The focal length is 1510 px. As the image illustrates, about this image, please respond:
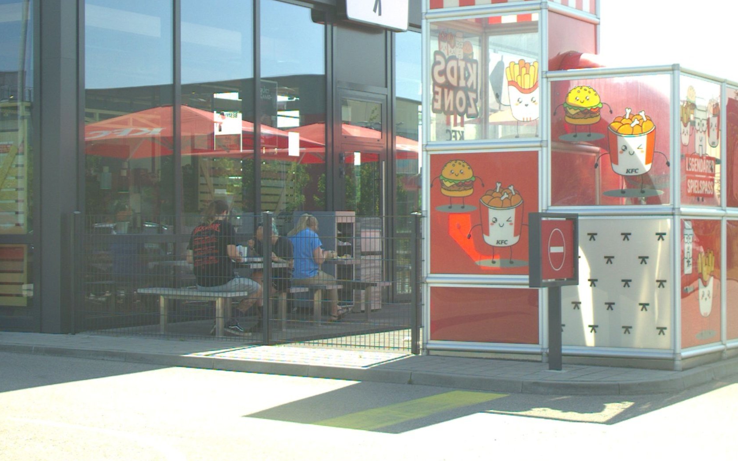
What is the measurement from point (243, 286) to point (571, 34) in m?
4.47

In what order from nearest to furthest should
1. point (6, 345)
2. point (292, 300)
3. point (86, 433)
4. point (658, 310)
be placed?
point (86, 433)
point (658, 310)
point (6, 345)
point (292, 300)

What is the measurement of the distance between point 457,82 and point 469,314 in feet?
7.23

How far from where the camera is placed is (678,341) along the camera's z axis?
1266cm

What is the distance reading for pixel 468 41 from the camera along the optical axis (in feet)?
46.8

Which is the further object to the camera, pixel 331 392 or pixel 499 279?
pixel 499 279

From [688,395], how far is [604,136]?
240 cm

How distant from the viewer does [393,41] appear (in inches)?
843

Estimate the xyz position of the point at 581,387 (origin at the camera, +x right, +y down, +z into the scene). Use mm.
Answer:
(1638, 1197, 11647)

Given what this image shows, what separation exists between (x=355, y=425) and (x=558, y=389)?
2.13 metres

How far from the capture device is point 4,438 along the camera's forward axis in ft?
31.5

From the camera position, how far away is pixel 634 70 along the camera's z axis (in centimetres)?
1342

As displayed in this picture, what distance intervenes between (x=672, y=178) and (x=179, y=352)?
15.7 feet

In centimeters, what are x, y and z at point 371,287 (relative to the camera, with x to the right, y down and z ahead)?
(3, 69, 1854)

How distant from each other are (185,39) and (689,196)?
7.12m

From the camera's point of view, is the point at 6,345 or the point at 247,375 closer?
the point at 247,375

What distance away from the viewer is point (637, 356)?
12786 millimetres

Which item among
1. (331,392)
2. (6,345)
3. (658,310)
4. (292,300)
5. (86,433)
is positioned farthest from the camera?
(292,300)

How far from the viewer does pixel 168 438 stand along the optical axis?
9618 millimetres

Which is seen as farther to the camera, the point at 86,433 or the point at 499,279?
the point at 499,279

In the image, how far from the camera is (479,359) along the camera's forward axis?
13.5 m

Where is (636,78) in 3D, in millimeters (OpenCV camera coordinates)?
(2266, -1277, 12824)

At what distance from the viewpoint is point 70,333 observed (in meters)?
15.9
